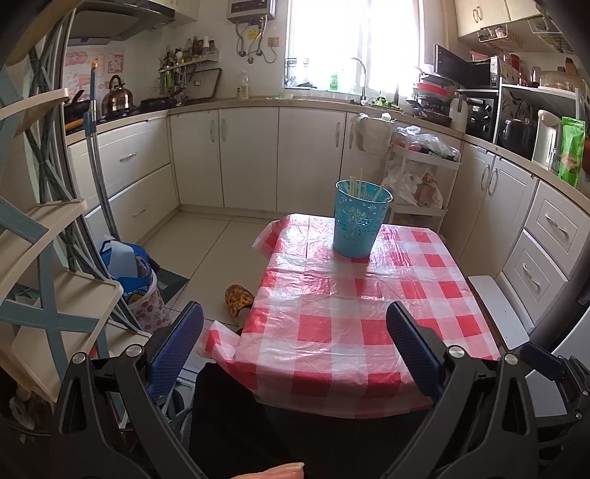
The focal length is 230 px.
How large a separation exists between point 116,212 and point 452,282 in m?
1.41

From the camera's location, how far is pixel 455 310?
1.266 ft

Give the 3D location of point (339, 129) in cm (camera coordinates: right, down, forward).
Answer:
(25.3, -60.4, 112.5)

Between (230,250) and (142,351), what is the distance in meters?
1.21

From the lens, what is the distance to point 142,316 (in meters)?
0.60

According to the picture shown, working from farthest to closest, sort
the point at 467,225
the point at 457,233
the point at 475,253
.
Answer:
the point at 457,233 → the point at 467,225 → the point at 475,253

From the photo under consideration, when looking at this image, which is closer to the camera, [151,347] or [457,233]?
[151,347]

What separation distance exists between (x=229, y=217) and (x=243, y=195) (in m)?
0.20

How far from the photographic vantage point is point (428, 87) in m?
1.02

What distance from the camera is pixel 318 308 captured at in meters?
0.40

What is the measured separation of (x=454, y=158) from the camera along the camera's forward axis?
2.897 ft

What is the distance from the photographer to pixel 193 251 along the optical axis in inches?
47.56

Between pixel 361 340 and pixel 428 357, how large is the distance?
1.016 ft

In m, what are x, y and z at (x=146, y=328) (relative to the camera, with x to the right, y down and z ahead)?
(-0.513, 0.310, 0.630)

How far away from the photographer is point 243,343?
12.74 inches

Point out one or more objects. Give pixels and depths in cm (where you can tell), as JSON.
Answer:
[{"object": "mop handle", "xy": [98, 173]}, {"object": "rack", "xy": [48, 295]}, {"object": "bag", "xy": [129, 269], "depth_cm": 59.1}]

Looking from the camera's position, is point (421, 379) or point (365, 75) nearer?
point (421, 379)

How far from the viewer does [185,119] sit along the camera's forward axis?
46.03 inches
